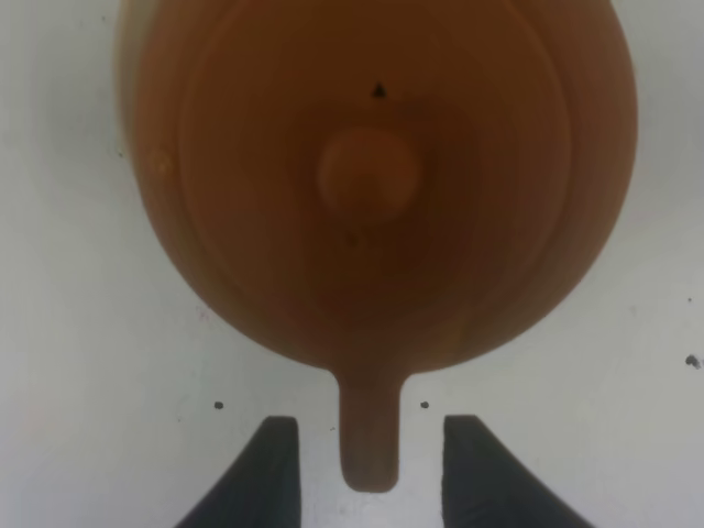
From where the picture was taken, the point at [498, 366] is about 203 millimetres away.
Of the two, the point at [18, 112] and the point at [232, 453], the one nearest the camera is the point at [18, 112].
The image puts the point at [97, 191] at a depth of 194 millimetres.
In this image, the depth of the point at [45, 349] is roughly 213 millimetres.
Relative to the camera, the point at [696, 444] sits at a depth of 206 millimetres.
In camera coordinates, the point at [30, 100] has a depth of 186 millimetres.
